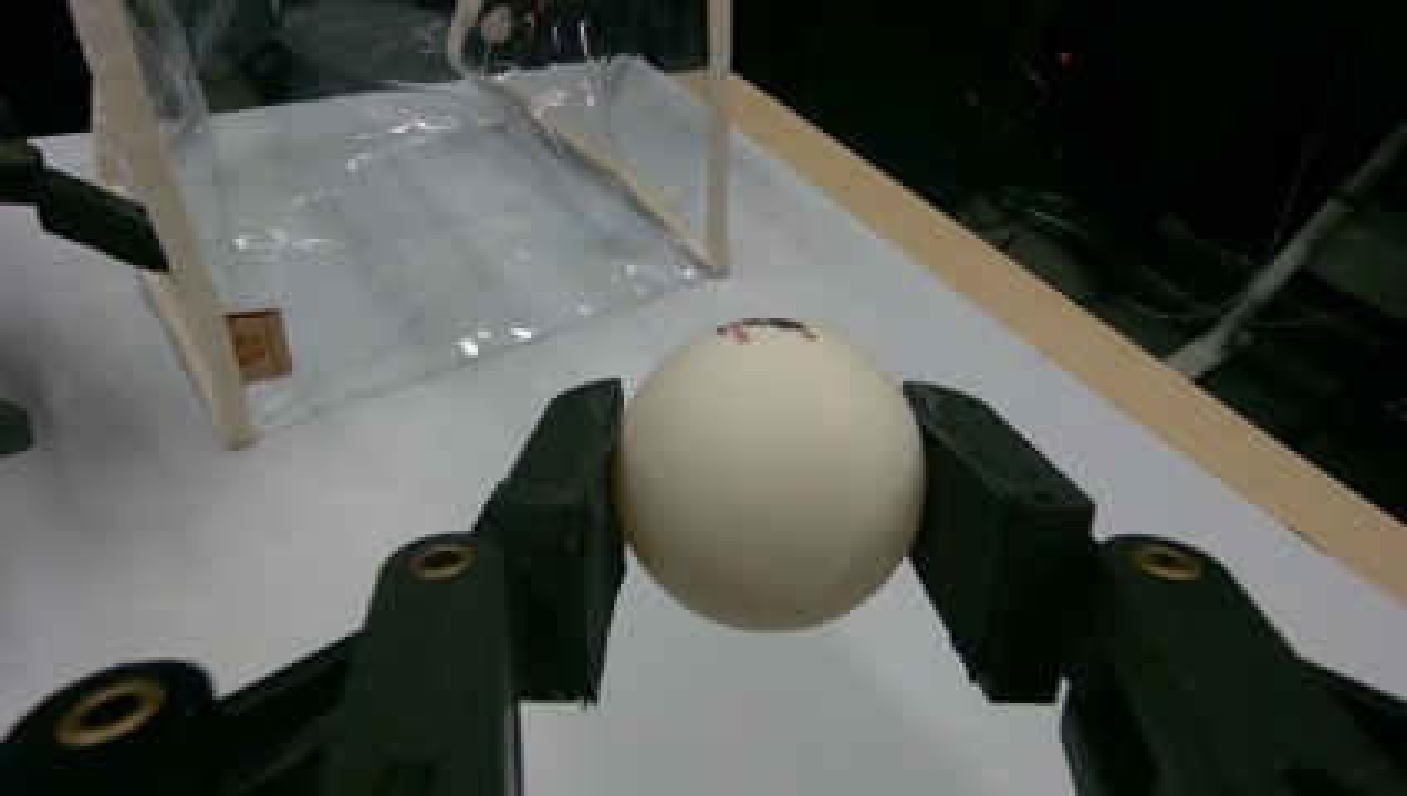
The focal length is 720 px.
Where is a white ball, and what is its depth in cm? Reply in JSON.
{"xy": [768, 456], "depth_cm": 7.7}
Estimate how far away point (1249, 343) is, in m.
1.484
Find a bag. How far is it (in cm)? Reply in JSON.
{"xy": [423, 174], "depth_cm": 42.7}
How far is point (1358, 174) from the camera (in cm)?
115.8
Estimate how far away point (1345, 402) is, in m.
0.884
